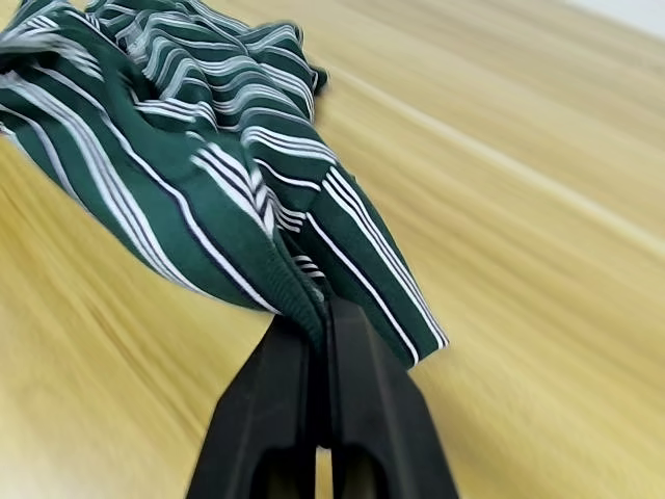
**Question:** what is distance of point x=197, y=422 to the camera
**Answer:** 141 mm

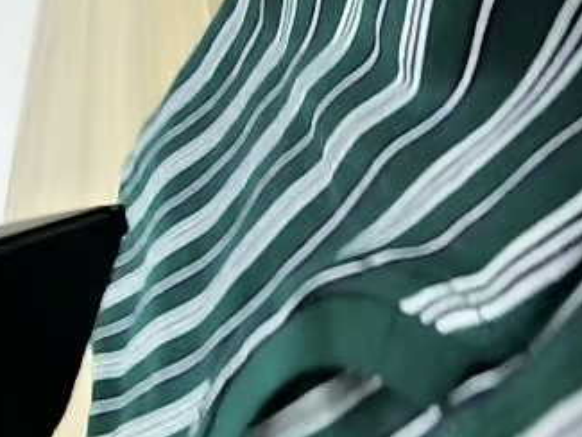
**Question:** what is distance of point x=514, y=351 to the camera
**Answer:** 111 mm

